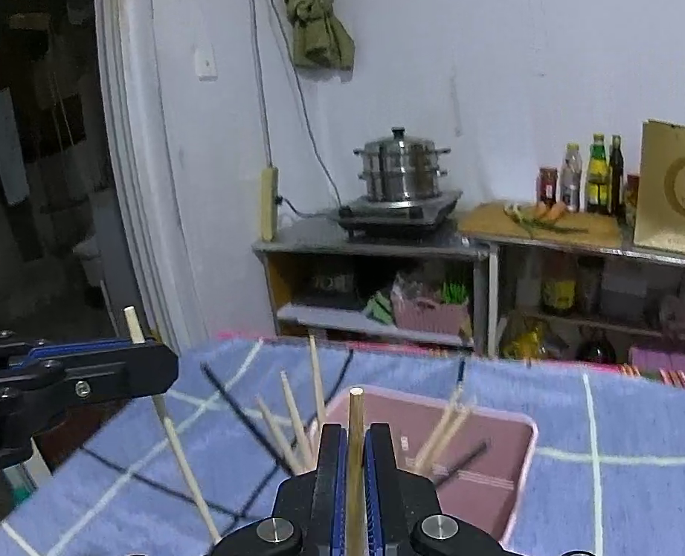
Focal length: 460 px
As for the spot at (x=341, y=18) and the spot at (x=203, y=533), the farther away is the spot at (x=341, y=18).
As for the spot at (x=44, y=125) and the spot at (x=491, y=142), the farther away is the spot at (x=44, y=125).
By my estimate, the spot at (x=538, y=285) is 1.42 m from the camera.
The range from the camera to the spot at (x=522, y=97) is 1.38 m.
Along the camera's viewing axis, the spot at (x=463, y=44) is 1.41 m out.
